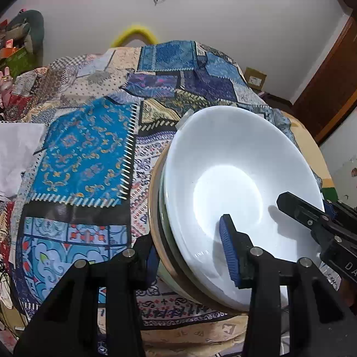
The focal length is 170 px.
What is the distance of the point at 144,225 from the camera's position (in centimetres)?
22.6

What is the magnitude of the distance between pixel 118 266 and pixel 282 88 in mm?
2507

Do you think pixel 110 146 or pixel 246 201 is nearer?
pixel 246 201

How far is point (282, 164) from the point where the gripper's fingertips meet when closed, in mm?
101

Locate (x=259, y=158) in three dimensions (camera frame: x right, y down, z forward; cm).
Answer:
(7.7, -1.9, 14.7)

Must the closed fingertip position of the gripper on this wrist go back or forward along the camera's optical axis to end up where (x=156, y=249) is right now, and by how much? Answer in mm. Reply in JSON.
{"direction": "back", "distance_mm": 45}

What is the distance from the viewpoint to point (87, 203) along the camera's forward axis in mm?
226

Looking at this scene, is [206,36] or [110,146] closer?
[110,146]

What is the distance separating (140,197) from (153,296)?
14.0cm

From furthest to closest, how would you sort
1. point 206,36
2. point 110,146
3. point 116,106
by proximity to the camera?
point 206,36 → point 116,106 → point 110,146

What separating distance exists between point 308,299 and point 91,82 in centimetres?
64.7

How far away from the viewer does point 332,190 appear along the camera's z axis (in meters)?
0.318

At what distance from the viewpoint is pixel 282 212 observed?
14.1 cm

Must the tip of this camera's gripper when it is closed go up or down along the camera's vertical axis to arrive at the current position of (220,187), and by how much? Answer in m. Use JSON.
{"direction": "up", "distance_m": 0.027}

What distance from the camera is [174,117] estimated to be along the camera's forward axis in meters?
0.340

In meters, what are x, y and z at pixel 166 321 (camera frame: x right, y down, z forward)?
(-0.019, 0.168, 0.146)

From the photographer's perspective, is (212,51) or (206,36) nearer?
(212,51)

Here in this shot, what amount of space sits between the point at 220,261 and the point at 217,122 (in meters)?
0.104

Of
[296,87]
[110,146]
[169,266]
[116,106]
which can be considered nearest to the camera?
[169,266]

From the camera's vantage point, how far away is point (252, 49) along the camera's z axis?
1.241 meters

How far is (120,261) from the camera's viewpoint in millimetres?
70

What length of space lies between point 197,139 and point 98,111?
1.008ft

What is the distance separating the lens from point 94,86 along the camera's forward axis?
1.480 ft

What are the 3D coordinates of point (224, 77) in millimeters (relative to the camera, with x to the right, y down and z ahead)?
(174, -400, 562)

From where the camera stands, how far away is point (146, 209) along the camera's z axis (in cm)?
23.8

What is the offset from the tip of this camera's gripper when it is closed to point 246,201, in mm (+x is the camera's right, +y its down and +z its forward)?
(50, -13, 13)

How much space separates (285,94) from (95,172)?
2541mm
